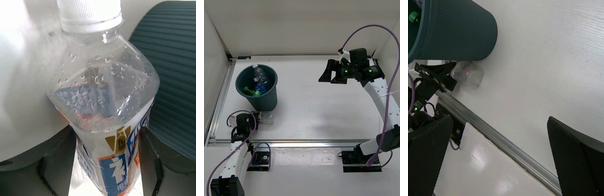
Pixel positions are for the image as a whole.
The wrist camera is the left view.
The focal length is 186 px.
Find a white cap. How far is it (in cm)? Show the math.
Location: (90, 10)
Opposite edges: (60, 13), (121, 13)
Size in the image = 121 - 60 = 61 px
True size ≈ 3.6 cm
Distance = focal length × true size / size in the image = 186 × 3.6 / 61 = 11.0 cm
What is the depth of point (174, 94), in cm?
14.7
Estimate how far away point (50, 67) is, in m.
0.121
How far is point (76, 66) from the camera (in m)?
0.117
